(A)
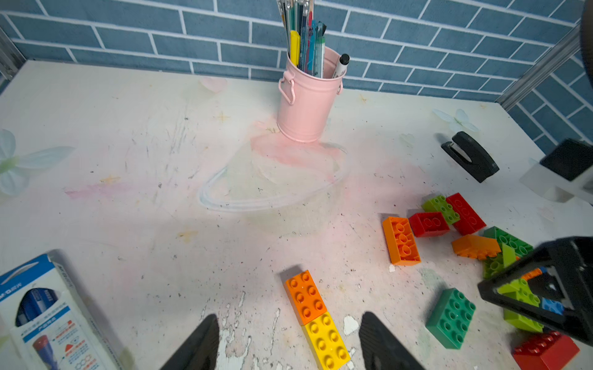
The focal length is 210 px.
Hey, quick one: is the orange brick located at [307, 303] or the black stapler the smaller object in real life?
orange brick
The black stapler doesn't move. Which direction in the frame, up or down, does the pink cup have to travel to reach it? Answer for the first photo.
down
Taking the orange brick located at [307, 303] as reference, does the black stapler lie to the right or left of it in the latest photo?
right
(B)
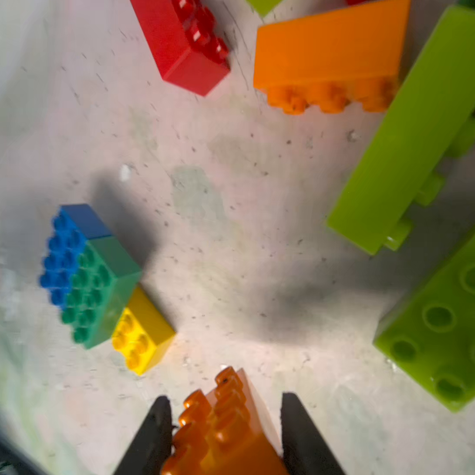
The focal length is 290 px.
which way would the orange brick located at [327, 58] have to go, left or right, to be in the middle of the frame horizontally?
left
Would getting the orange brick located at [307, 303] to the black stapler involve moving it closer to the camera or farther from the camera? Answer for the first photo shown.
farther
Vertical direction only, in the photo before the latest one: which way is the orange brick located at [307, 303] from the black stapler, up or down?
down
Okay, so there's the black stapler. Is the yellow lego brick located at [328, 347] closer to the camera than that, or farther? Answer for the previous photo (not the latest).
closer
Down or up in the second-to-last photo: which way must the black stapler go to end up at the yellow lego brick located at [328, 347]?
down
